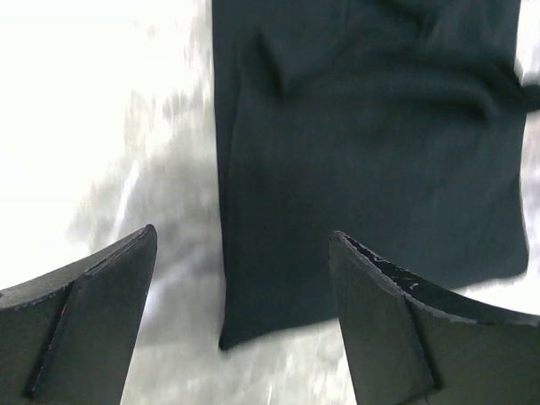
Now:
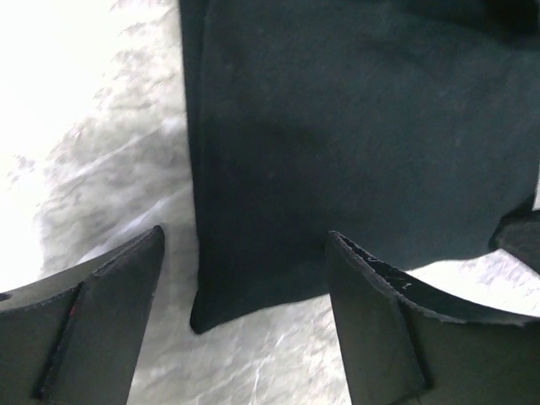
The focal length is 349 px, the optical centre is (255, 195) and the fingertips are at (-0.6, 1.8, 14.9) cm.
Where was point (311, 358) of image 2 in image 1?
[315, 378]
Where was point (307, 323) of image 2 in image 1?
[313, 350]
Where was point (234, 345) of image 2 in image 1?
[252, 363]
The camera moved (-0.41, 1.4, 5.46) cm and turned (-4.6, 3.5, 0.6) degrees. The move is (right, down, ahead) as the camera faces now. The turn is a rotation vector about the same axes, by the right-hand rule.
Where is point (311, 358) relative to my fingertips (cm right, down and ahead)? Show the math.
Same point in image 1: (315, 378)
Lens distortion: small
Without the rotation = (315, 378) rotated by (4.6, -3.5, -0.6) degrees = (293, 342)
Disparity in x = 293 - 311 = -18 px
Pixels from centre = 293 - 255 = 38 px
Depth = (focal length × move right - pixels from centre × move ahead) / disparity = (349 × (-0.41) - 38 × 5.46) / (-18) = (-143.09 - 207.48) / (-18) = -350.57 / (-18) = 19.5 cm
Right of the camera = (x - centre x) × depth / focal length = (311 - 255) × 19.5 / 349 = 3.1 cm
Down from the camera = (y - centre y) × depth / focal length = (358 - 195) × 19.5 / 349 = 9.1 cm
Offset = (right, down, depth) - fingertips = (3.1, 9.1, 19.5) - (-0.6, 1.8, 14.9) = (3.7, 7.3, 4.6) cm
Would the fingertips close on that exact spot? no
